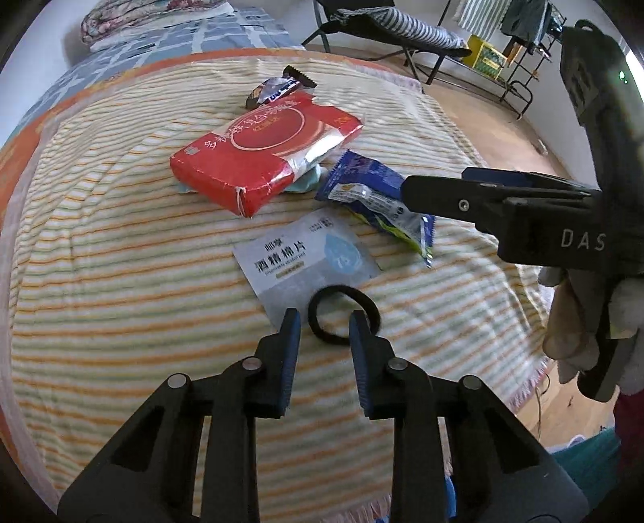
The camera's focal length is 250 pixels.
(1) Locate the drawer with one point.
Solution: I don't see any drawer in this image.
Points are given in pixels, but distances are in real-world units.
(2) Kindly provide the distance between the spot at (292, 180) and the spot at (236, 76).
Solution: 22.6 cm
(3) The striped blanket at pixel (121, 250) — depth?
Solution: 12.3 cm
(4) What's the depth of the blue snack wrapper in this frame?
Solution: 16.1 cm
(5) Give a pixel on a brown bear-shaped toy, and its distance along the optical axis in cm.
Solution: I can't tell, because I don't see any brown bear-shaped toy.
